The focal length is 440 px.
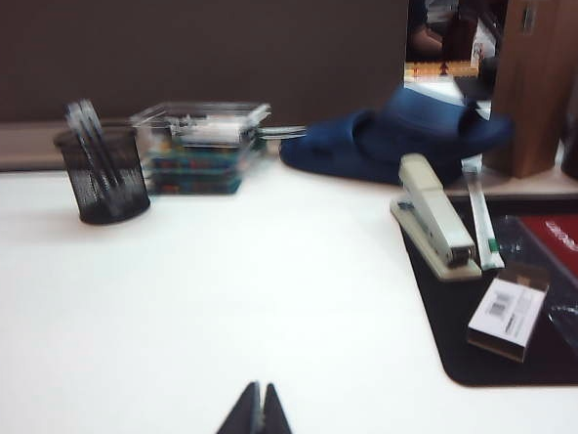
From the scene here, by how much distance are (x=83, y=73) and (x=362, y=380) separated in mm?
697

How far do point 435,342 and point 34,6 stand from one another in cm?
76.6

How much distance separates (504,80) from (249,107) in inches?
13.70

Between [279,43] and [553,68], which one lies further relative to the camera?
[279,43]

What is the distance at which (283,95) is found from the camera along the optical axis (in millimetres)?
741

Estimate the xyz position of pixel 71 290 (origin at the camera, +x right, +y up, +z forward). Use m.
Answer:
(-0.199, -0.068, 0.414)

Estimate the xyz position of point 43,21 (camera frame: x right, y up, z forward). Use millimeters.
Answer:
(-390, 310, 723)

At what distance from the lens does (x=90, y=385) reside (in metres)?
0.309

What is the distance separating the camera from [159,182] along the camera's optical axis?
604mm

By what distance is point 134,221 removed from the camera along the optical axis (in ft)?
1.760

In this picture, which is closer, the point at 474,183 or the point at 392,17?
the point at 474,183

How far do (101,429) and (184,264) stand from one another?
186 millimetres

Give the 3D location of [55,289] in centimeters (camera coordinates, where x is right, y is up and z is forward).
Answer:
(-21.5, -6.7, 41.6)

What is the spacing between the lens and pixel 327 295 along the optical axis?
381mm

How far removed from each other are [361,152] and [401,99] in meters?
0.082

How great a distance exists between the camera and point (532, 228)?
44.4cm

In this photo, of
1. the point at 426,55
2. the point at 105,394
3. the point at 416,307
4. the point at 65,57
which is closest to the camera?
the point at 105,394

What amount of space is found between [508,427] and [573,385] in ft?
0.194

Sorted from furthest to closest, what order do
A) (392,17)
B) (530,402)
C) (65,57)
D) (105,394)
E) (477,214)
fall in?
(65,57), (392,17), (477,214), (105,394), (530,402)

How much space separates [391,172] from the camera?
568 mm

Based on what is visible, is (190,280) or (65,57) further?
(65,57)

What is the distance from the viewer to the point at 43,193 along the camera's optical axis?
0.632m

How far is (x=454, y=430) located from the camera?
258 mm
